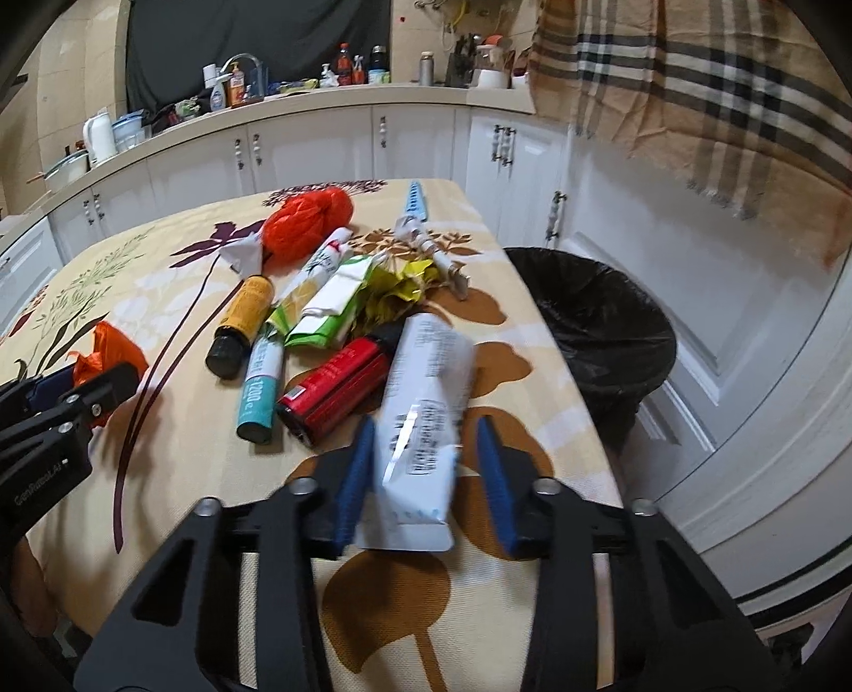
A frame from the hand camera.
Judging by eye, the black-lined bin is 438 millimeters from the camera.
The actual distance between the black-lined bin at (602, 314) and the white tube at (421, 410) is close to 423 millimeters.
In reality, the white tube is 29 millimeters wide.
